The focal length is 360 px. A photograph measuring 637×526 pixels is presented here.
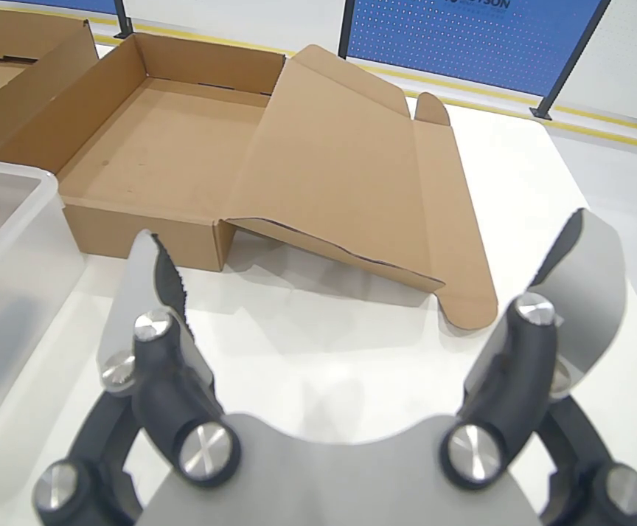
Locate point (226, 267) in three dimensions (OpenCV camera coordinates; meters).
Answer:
(-0.082, 0.003, 0.330)

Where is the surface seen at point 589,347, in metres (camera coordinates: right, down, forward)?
(0.064, 0.020, 0.080)

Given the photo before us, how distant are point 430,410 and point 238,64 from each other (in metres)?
0.48

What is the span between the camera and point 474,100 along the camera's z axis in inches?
83.79

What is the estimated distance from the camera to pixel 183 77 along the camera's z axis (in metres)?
0.50

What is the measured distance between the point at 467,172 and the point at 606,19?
2317 mm

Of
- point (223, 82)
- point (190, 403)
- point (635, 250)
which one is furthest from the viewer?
point (635, 250)

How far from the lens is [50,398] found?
258 mm

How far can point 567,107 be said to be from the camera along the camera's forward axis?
2175 millimetres

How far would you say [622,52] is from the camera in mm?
1800

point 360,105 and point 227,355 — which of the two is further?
point 360,105

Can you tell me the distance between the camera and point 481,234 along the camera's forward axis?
38.3 centimetres

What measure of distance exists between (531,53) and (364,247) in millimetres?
2448

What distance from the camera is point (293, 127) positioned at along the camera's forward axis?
37.1 cm

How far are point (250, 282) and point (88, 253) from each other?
0.15 meters

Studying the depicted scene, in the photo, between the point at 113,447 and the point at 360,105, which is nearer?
the point at 113,447

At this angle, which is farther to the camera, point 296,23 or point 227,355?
point 296,23

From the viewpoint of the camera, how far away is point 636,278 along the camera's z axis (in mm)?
1378

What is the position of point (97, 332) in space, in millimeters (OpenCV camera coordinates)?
(-169, 53, 287)

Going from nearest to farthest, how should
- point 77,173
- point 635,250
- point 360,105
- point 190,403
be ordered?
point 190,403
point 77,173
point 360,105
point 635,250

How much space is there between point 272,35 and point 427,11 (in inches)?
39.36

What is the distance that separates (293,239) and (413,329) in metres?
0.13

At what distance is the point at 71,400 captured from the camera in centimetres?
25.9
